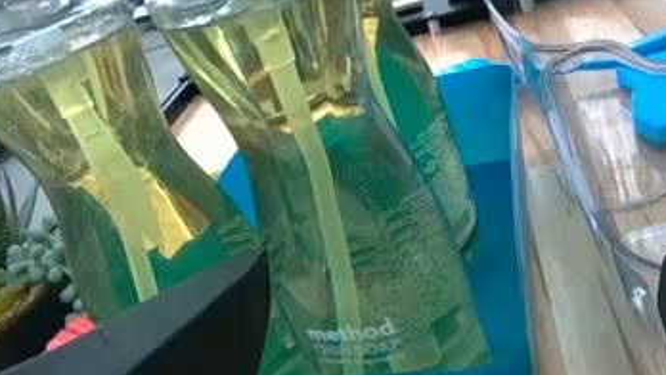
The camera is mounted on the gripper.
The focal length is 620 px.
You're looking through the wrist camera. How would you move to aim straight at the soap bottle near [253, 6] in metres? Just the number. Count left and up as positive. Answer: [0.056, 0.042]
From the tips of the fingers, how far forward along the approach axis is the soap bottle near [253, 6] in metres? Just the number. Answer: 0.076
